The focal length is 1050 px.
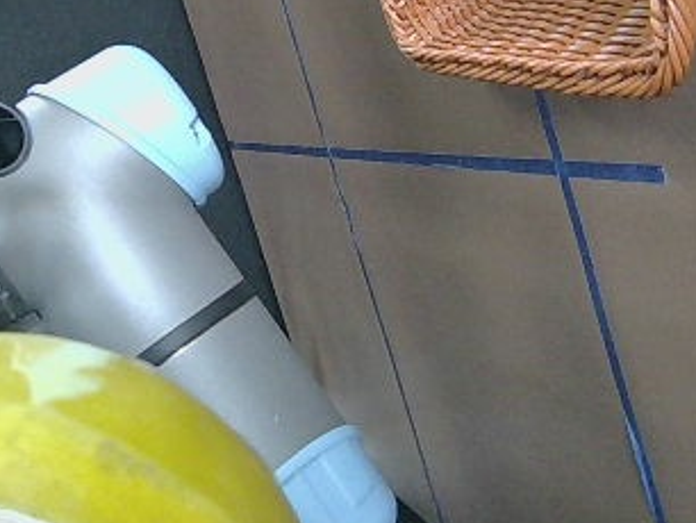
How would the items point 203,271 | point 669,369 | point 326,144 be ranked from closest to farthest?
point 203,271
point 669,369
point 326,144

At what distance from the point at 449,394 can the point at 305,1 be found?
360 mm

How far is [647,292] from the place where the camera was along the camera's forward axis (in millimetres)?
594

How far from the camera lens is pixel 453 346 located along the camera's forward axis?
88.5cm

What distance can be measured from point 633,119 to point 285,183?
668 millimetres

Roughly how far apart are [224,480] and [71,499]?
0.070 feet

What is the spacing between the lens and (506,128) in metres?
0.667

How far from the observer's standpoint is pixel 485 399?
0.859 m

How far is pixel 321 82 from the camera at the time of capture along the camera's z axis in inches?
37.19

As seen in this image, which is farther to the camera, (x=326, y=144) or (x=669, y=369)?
(x=326, y=144)

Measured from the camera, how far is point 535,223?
0.677 metres

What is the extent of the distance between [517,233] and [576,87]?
0.258 metres

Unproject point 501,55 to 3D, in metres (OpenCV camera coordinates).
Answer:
(0.072, -0.097, 0.504)

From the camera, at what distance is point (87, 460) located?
11.7cm

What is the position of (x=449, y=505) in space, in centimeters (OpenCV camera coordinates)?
(9.2, 22.9, 104.5)

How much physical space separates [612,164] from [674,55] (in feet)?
0.616

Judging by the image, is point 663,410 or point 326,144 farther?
point 326,144

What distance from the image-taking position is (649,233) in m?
0.569

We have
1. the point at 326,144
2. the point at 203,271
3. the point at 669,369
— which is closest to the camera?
the point at 203,271

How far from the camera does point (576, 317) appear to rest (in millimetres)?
676

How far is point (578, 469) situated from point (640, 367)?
149 mm

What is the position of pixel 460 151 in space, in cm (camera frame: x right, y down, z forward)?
(7.7, -7.6, 73.7)
